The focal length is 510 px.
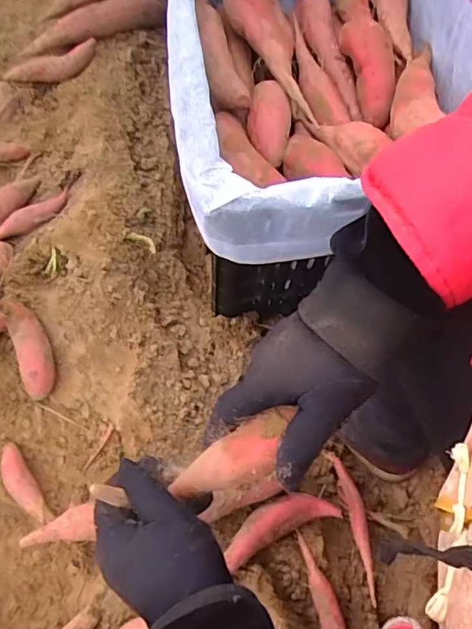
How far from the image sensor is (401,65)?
64.7 cm

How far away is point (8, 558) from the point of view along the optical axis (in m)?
0.564

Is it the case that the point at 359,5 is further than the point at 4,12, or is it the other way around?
the point at 4,12

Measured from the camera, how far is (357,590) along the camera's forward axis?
0.572m

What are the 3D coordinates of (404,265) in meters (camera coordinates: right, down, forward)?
(0.089, -0.026, 0.270)

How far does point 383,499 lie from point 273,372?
43.8 cm

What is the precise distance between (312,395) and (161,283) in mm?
415

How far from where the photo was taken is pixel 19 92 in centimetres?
78.6

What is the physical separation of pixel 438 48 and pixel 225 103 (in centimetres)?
27.1

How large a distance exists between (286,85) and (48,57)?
0.392 m

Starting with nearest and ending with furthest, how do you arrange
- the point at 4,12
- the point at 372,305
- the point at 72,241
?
the point at 372,305 < the point at 72,241 < the point at 4,12

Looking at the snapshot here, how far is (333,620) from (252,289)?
376 mm

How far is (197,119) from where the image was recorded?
49.4 cm

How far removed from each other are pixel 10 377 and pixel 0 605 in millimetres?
257

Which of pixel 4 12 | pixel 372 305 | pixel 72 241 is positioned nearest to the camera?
pixel 372 305

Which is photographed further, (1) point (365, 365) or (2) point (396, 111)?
(2) point (396, 111)

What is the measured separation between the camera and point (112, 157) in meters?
0.707

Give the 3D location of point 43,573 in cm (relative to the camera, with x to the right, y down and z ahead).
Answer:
(-20.7, 27.8, 54.1)

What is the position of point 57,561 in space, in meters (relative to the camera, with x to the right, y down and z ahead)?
(-0.193, 0.267, 0.544)

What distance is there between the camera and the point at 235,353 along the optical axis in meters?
0.640

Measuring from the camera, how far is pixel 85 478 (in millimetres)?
565

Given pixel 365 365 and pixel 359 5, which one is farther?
pixel 359 5

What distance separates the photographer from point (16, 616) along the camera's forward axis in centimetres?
53.9
